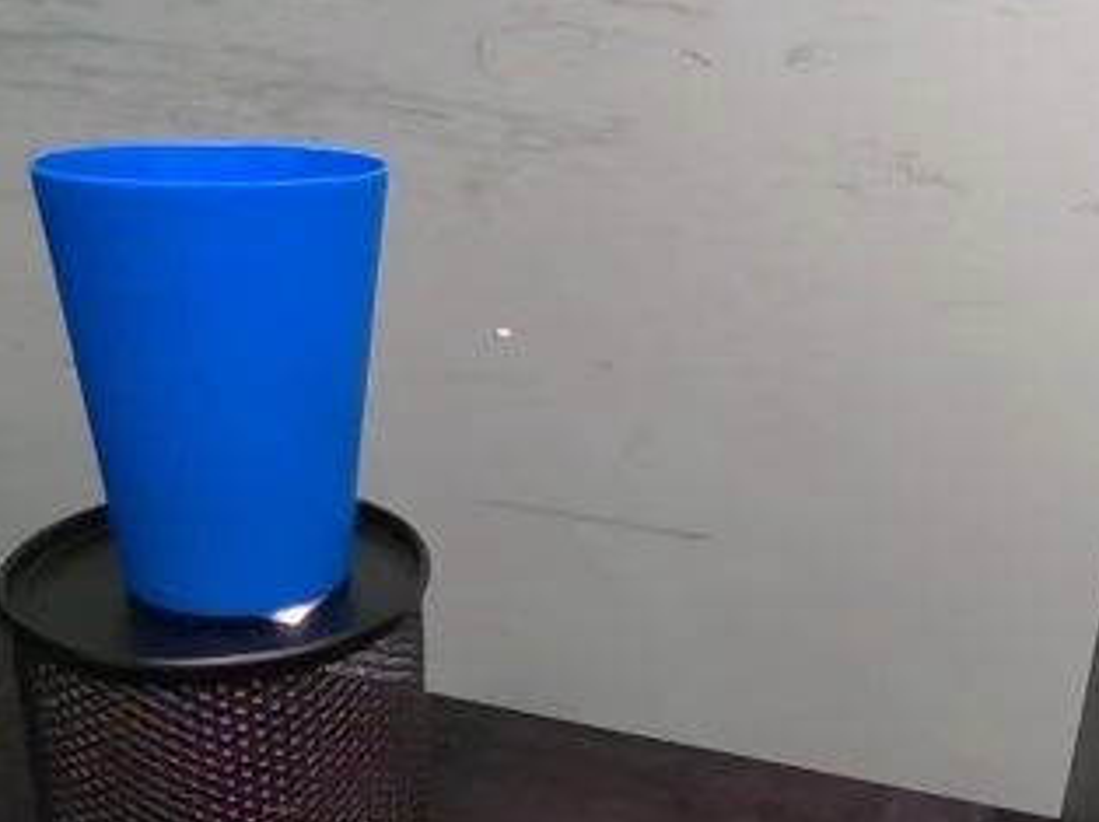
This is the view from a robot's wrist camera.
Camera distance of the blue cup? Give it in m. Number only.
0.238
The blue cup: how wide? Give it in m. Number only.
0.049
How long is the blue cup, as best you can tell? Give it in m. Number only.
0.092
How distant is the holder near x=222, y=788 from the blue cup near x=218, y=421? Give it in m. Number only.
0.067
